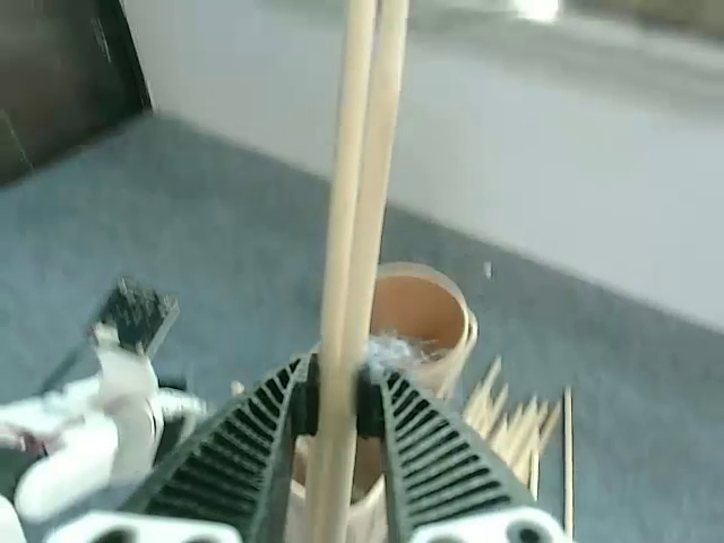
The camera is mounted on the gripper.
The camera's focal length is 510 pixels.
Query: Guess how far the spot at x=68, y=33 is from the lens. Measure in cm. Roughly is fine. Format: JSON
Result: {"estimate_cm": 64}
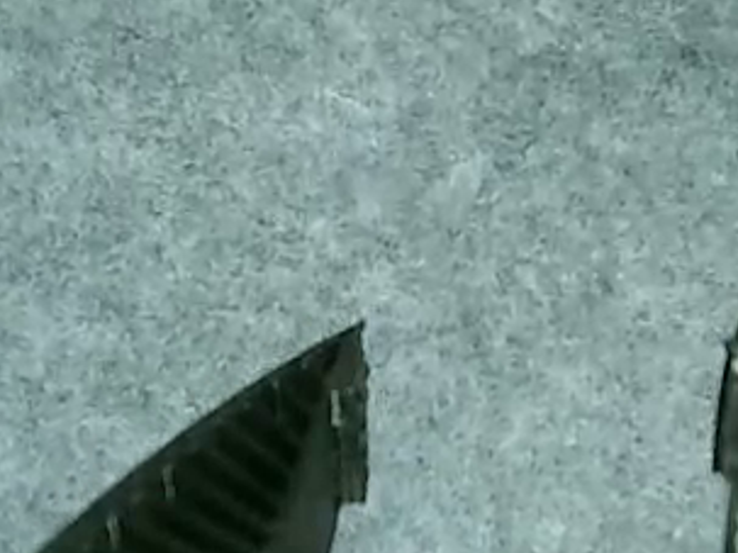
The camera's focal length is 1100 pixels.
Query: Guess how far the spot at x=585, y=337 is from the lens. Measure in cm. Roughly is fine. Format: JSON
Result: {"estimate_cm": 19}
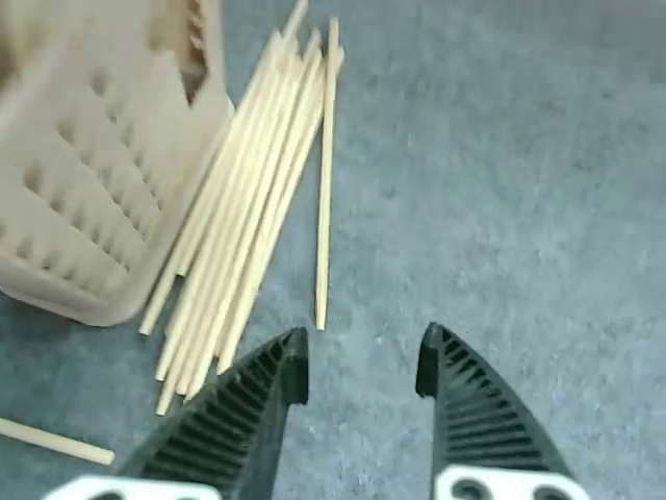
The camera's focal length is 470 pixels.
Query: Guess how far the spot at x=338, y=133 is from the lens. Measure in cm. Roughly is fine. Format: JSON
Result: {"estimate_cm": 28}
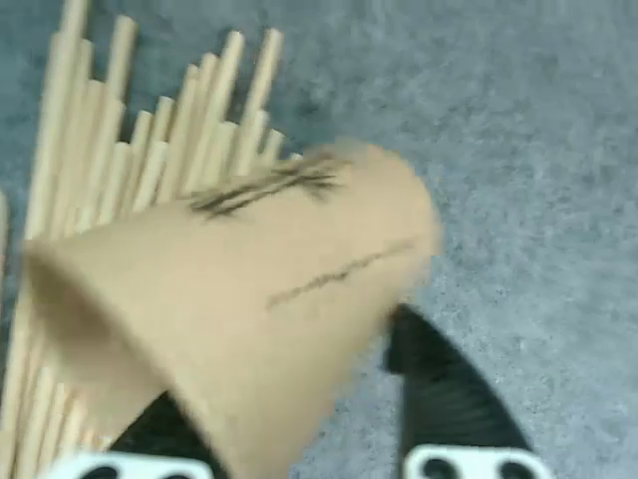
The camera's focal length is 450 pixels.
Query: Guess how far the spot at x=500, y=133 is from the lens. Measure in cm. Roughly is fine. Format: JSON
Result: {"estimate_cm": 18}
